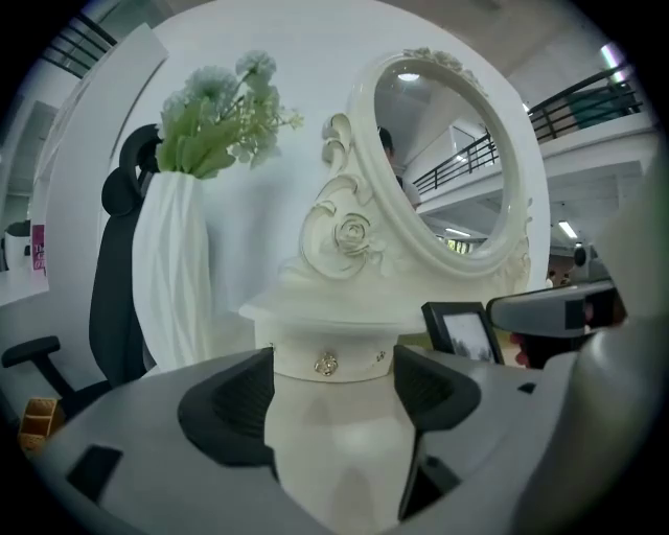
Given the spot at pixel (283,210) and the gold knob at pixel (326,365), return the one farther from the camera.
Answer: The spot at pixel (283,210).
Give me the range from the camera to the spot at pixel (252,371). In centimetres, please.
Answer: 6.1 cm.
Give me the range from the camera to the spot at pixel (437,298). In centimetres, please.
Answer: 28.8 cm.
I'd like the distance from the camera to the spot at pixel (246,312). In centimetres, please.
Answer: 14.6 cm.
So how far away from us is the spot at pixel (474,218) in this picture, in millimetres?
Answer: 2782 mm.
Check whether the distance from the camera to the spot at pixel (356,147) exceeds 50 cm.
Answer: No.
